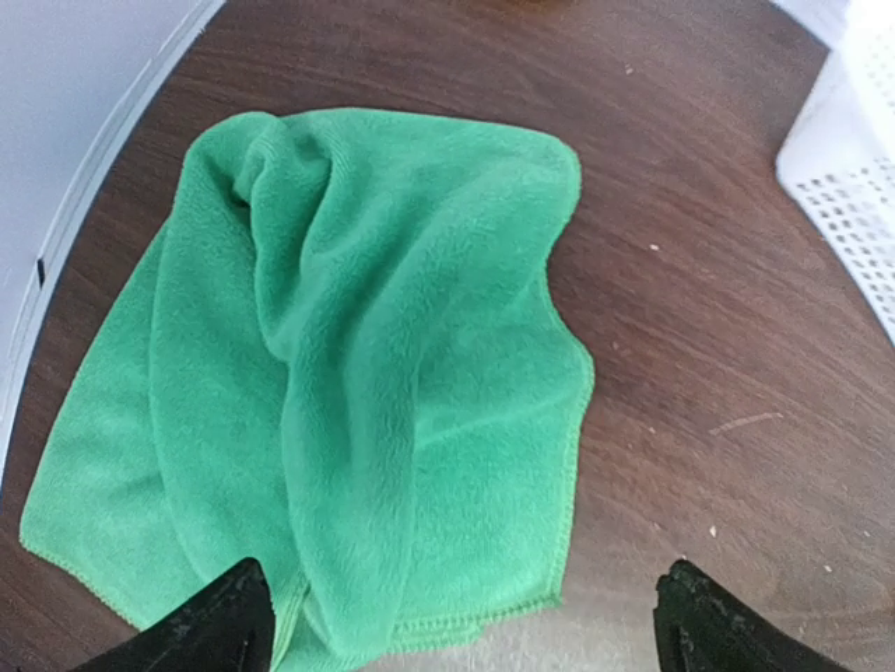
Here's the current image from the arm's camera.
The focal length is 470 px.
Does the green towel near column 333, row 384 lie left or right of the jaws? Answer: left
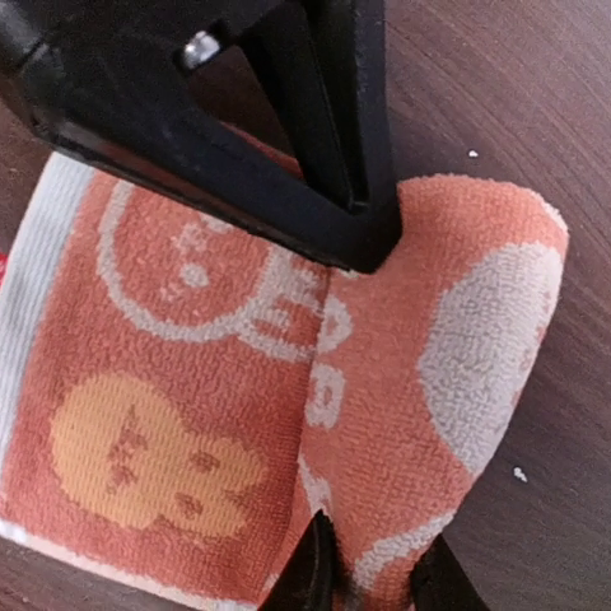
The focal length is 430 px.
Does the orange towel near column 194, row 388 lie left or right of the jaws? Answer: left
